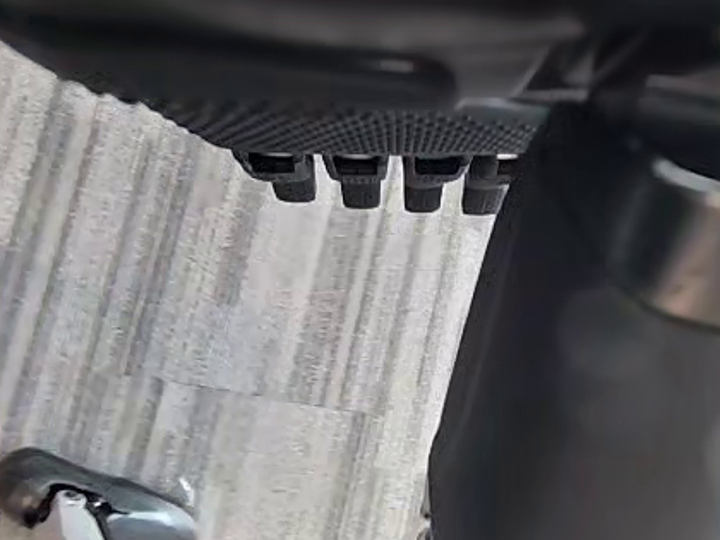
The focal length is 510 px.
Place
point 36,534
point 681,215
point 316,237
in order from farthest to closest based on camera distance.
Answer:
1. point 316,237
2. point 36,534
3. point 681,215

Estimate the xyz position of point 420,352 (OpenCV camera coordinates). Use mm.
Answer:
(80, 109, 665)

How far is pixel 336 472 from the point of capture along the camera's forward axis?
24.71 inches

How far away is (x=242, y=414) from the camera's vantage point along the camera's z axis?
59.8 cm

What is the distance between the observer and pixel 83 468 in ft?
1.76

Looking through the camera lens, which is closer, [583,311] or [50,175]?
[583,311]

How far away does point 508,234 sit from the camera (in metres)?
0.05

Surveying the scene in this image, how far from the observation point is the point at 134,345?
57.1cm

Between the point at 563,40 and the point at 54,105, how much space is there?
0.63 metres

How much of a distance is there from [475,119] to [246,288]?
574 mm

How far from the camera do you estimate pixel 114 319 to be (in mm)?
567

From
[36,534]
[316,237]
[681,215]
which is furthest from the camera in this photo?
[316,237]

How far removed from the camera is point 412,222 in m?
0.67

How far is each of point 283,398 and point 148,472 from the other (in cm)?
15.8

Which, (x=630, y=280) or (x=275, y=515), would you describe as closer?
(x=630, y=280)

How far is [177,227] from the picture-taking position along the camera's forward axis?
58.7 centimetres

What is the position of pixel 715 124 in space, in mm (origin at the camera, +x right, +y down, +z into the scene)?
(28, -12, 39)

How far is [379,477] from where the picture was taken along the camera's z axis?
25.32 inches

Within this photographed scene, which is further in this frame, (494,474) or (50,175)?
(50,175)

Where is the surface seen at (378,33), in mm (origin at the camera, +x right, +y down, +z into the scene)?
(1, -19, 41)

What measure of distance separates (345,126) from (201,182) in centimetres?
57.3

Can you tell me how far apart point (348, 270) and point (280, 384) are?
0.16 metres

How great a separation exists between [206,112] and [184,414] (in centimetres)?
58.2
